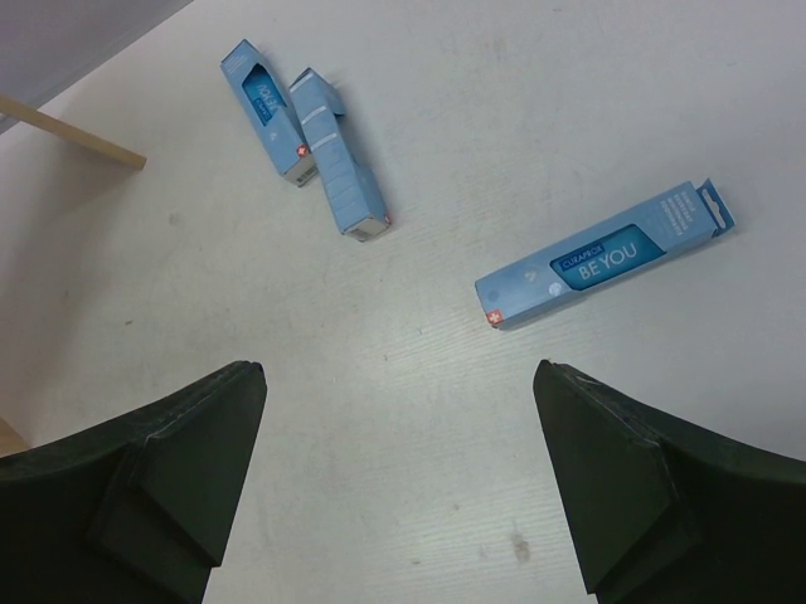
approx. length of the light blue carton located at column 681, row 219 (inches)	6.6
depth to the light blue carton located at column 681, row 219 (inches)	12.4
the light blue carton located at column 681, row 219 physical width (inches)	1.6
